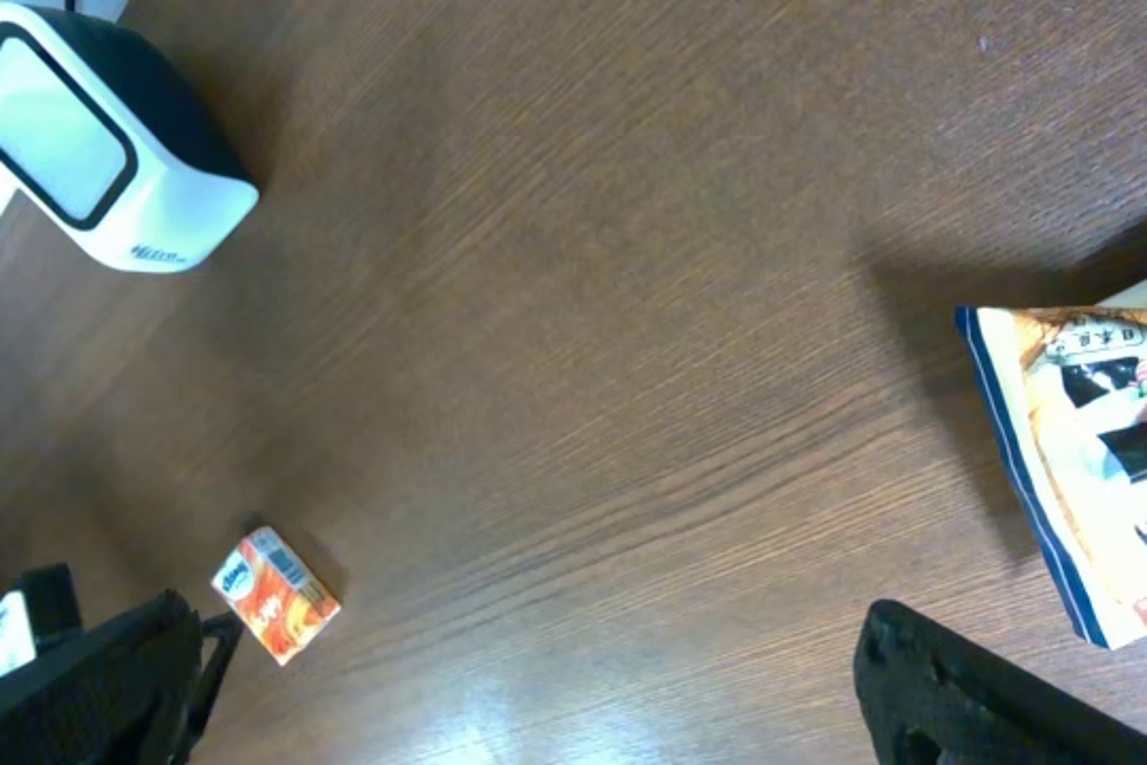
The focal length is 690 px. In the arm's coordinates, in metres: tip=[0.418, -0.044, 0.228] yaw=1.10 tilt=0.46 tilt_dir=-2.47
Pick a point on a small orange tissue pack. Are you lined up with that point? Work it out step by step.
Small orange tissue pack: pixel (272, 591)
Where the gripper would land: (748, 343)
Offset right in the picture ≈ -0.278 m
Offset up in the picture ≈ -0.182 m
Picture right, in the arm's axes = (cos(yaw), sin(yaw)) = (cos(1.10), sin(1.10)) = (0.454, 0.891)
Picture up, in the arm's axes = (-sin(yaw), cos(yaw)) = (-0.891, 0.454)
Move = offset right · picture right + offset up · picture up = -0.278 · (0.454, 0.891) + (-0.182) · (-0.891, 0.454) = (0.036, -0.330) m
New position = tip + move = (0.418, -0.044) + (0.036, -0.330) = (0.454, -0.374) m
Distance to move = √(0.036² + (-0.330)²) = 0.332 m
Lined up (within 0.02 m)? 0.332 ≥ 0.02, so no
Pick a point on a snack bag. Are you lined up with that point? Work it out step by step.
Snack bag: pixel (1094, 372)
Where the gripper would land: (748, 343)
Offset right in the picture ≈ 0.110 m
Offset up in the picture ≈ 0.008 m (measured in the arm's xy plane; from this camera angle, the point appears below the landing spot)
Picture right, in the arm's axes = (cos(yaw), sin(yaw)) = (cos(1.10), sin(1.10)) = (0.454, 0.891)
Picture up, in the arm's axes = (-sin(yaw), cos(yaw)) = (-0.891, 0.454)
Move = offset right · picture right + offset up · picture up = 0.110 · (0.454, 0.891) + 0.008 · (-0.891, 0.454) = (0.043, 0.102) m
New position = tip + move = (0.418, -0.044) + (0.043, 0.102) = (0.461, 0.058) m
Distance to move = √(0.043² + 0.102²) = 0.111 m
Lined up (within 0.02 m)? 0.111 ≥ 0.02, so no
